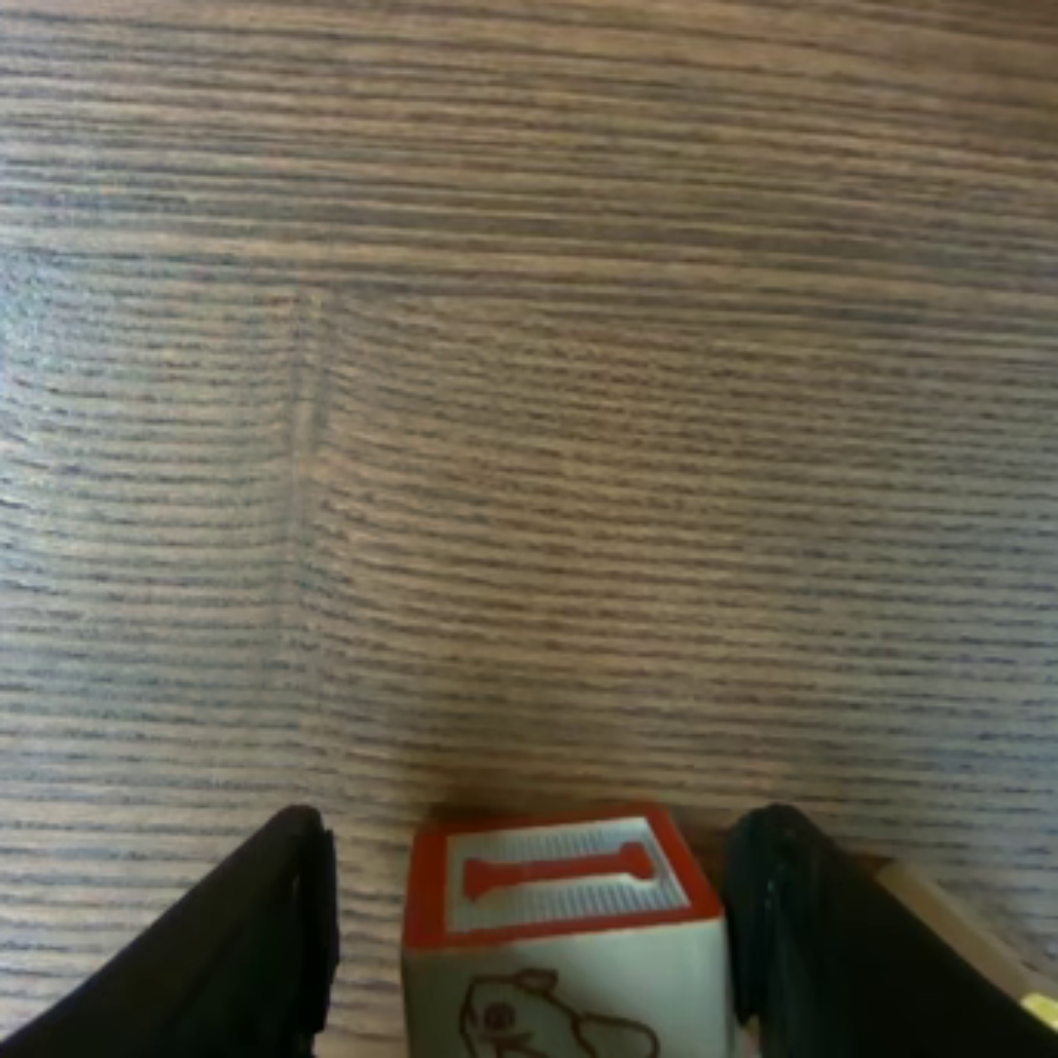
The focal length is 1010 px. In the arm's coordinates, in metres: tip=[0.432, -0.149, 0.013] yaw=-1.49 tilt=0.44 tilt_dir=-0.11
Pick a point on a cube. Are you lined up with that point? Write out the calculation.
Cube: pixel (562, 920)
Where the gripper would land: (539, 850)
Error right in the picture ≈ 0.002 m
Error up in the picture ≈ -0.004 m
Picture right, in the arm's axes = (cos(yaw), sin(yaw)) = (cos(-1.49), sin(-1.49)) = (0.081, -0.997)
Picture up, in the arm's axes = (-sin(yaw), cos(yaw)) = (0.997, 0.081)
Move = error right * picture right + error up * picture up = 0.002 * (0.081, -0.997) + (-0.004) * (0.997, 0.081) = (-0.004, -0.002) m
New position = tip + move = (0.432, -0.149) + (-0.004, -0.002) = (0.428, -0.151) m
Distance to move = sqrt((-0.004)^2 + (-0.002)^2) = 0.004 m
Lined up (within 0.02 m)? 0.004 < 0.02, so yes
